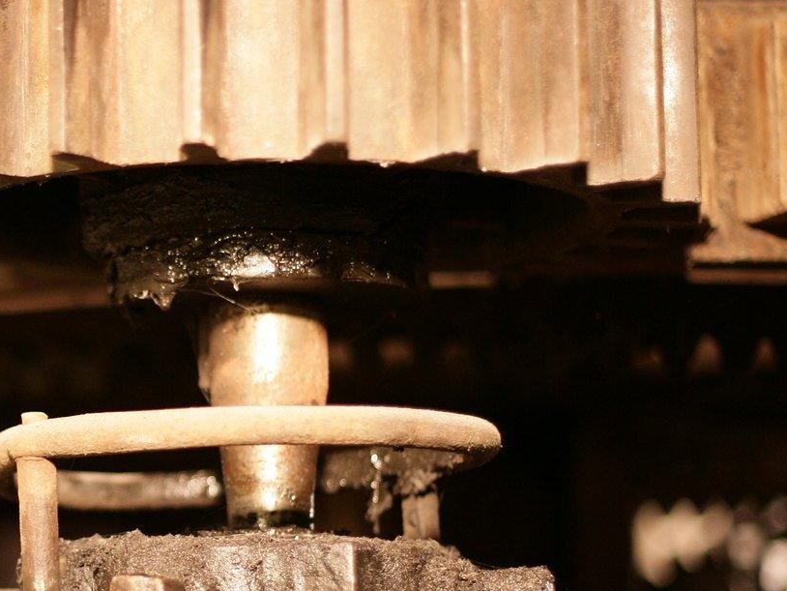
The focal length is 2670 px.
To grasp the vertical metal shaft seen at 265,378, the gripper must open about 0.2 ft.
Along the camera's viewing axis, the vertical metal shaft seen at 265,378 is 4.4 ft out.
